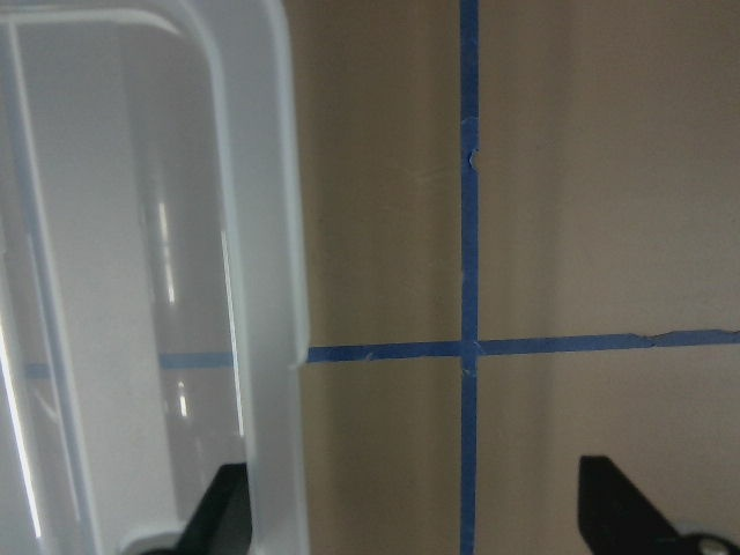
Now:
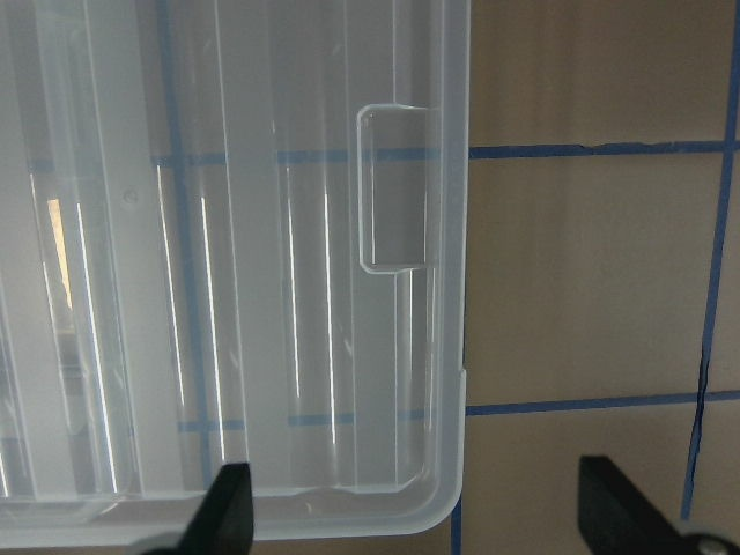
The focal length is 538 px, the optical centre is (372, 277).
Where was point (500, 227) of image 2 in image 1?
[522, 438]
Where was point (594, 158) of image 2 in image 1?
[654, 350]
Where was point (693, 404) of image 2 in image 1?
out of view
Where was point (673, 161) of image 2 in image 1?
out of view
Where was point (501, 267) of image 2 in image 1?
[523, 487]
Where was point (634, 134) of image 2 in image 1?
[710, 318]
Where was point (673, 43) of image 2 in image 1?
out of view
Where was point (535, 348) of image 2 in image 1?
out of view
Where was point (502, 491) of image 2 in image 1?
out of view
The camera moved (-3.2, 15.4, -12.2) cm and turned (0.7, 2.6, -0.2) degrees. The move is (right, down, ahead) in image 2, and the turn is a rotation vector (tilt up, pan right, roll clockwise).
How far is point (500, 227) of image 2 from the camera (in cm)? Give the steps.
Same point in image 1: (522, 438)
Lens distortion: small
Corrected for the turn = (522, 438) rotated by (-0.7, -2.6, 0.2) degrees = (496, 444)
Shift in y = 444 − 227 = 217 px
Pixels from centre = 444 − 277 = 167 px
Depth = (focal length × move down − pixels from centre × move ahead) ÷ shift = (538 × 15.4 − 167 × (-12.2)) ÷ 217 = (8285.2 − (-2037.4)) ÷ 217 = 10322.6 ÷ 217 = 47.6 cm
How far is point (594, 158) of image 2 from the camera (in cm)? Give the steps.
Same point in image 1: (654, 350)
Lens distortion: small
Corrected for the turn = (654, 350) rotated by (-0.7, -2.6, 0.2) degrees = (624, 356)
Shift in y = 356 − 158 = 198 px
Pixels from centre = 356 − 277 = 79 px
Depth = (focal length × move down − pixels from centre × move ahead) ÷ shift = (538 × 15.4 − 79 × (-12.2)) ÷ 198 = (8285.2 − (-963.8)) ÷ 198 = 9249 ÷ 198 = 46.7 cm
